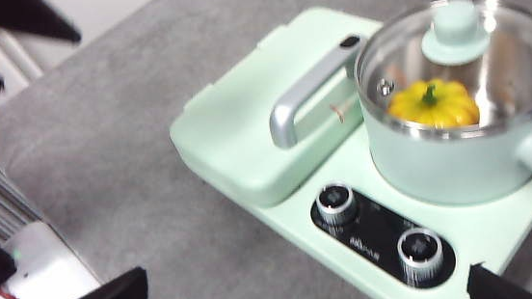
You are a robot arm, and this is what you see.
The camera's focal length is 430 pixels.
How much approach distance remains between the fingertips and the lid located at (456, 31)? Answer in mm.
Close to 223 mm.
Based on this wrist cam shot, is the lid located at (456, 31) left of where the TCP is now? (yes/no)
no
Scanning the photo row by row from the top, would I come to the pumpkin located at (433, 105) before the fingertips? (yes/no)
Yes.
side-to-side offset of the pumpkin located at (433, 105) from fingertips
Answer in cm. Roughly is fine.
11 cm right to line up with the pumpkin located at (433, 105).
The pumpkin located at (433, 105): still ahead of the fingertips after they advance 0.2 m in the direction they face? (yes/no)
yes
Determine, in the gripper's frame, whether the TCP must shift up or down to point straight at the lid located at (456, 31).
To aim directly at the lid located at (456, 31), the end effector must shift, in its own frame, up.
